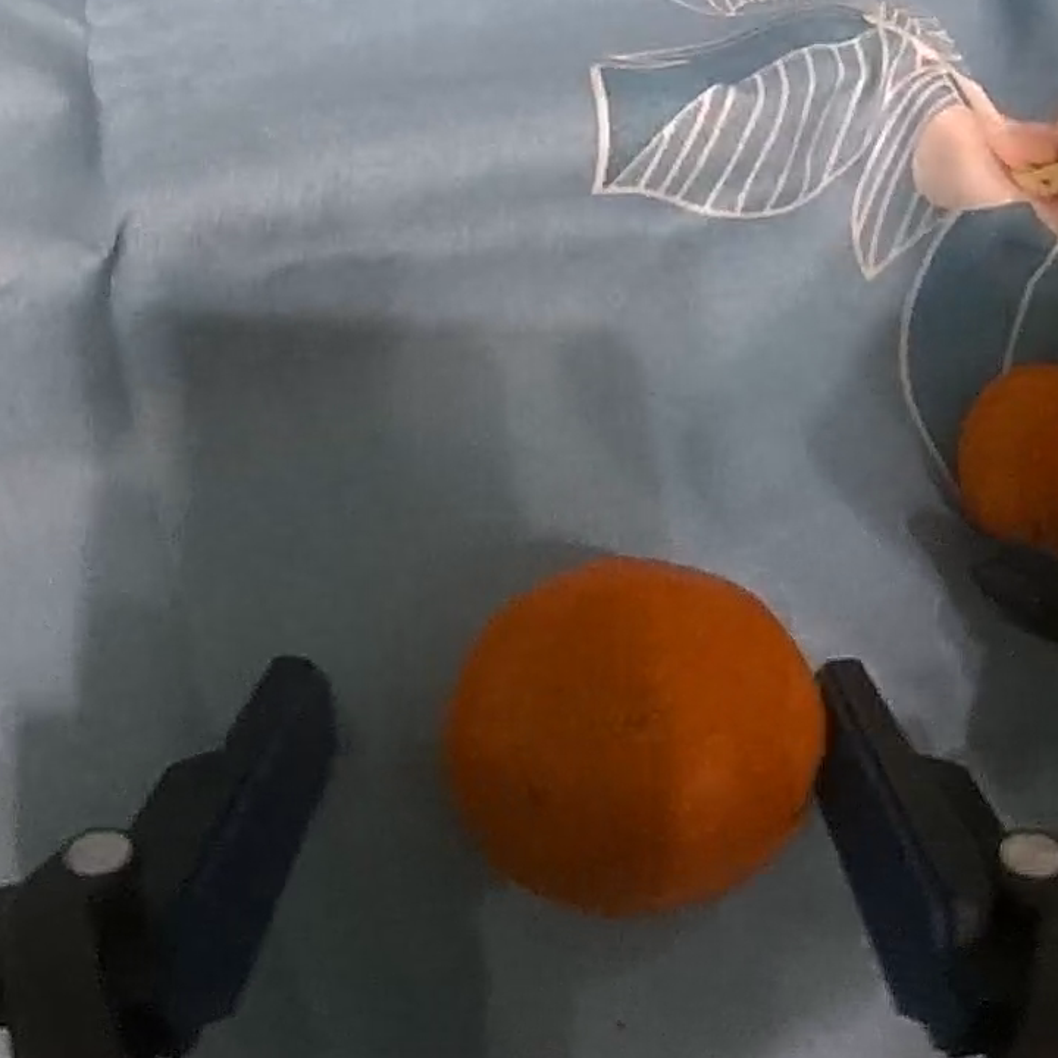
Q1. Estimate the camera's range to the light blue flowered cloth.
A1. 13.6 cm.

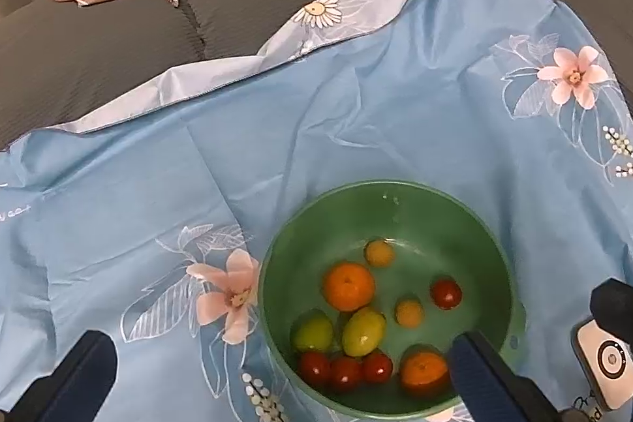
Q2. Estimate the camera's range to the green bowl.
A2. 36.4 cm.

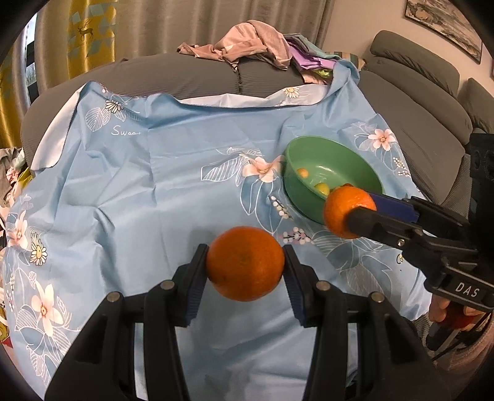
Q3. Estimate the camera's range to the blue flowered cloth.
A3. 28.3 cm.

